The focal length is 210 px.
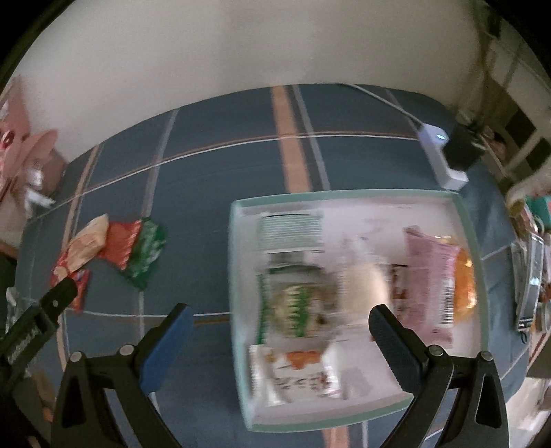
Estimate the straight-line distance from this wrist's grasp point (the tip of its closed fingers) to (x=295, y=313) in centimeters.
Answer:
6.1

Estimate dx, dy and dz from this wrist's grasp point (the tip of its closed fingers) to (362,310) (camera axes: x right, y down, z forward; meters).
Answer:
(0.064, 0.016, 0.021)

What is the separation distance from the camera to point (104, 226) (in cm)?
23.4

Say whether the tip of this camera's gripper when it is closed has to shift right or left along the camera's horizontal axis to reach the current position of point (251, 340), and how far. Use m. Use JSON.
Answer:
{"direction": "left", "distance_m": 0.028}

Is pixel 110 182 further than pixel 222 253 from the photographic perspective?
Yes

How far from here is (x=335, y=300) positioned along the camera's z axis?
7.24 inches

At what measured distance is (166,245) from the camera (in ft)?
0.78

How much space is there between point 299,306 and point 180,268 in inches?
5.58

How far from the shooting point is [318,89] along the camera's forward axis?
32.5 cm

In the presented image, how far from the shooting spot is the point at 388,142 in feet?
0.90

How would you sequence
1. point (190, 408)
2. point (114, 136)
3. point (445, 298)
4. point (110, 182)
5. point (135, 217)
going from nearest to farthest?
1. point (445, 298)
2. point (190, 408)
3. point (135, 217)
4. point (110, 182)
5. point (114, 136)

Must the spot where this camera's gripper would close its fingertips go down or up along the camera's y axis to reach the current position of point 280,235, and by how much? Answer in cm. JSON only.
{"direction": "up", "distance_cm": 4.4}

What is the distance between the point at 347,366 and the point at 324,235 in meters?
0.14

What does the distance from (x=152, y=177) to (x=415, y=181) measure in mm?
394

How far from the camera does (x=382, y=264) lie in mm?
159

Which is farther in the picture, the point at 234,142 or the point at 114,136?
the point at 114,136

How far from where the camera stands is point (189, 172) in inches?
10.63

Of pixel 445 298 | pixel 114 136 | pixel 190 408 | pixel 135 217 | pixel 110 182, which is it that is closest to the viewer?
pixel 445 298

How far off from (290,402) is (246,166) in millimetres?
279

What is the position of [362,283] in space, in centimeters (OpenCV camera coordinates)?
(6.5, 3.2, 15.4)

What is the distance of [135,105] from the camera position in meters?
0.29

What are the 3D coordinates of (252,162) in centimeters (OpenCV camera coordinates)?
(-3.6, -10.8, 26.8)

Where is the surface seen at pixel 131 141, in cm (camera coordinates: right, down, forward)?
(-30.0, -20.6, 31.4)

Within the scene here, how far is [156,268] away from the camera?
227 mm

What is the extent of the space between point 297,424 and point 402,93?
1.993 feet

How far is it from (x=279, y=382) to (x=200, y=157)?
0.983 feet
